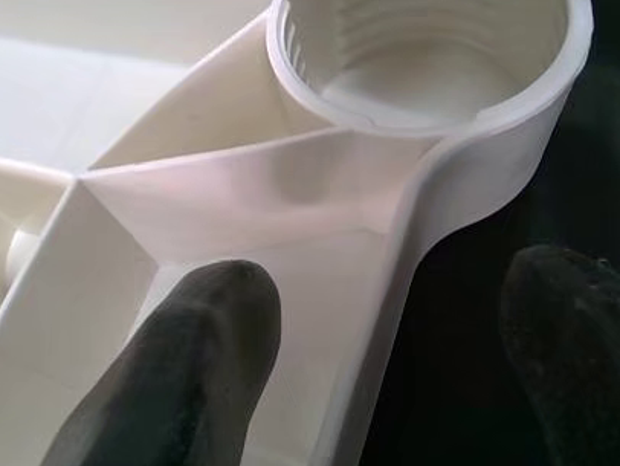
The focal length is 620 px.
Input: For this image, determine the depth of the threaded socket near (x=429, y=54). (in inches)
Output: 5.7
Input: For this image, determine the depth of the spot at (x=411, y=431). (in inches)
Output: 3.6
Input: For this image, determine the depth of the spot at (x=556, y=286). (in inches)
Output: 3.5
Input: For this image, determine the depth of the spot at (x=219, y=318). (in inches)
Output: 3.2
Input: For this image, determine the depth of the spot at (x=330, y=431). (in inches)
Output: 2.7
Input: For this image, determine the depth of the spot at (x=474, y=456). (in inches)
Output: 3.4
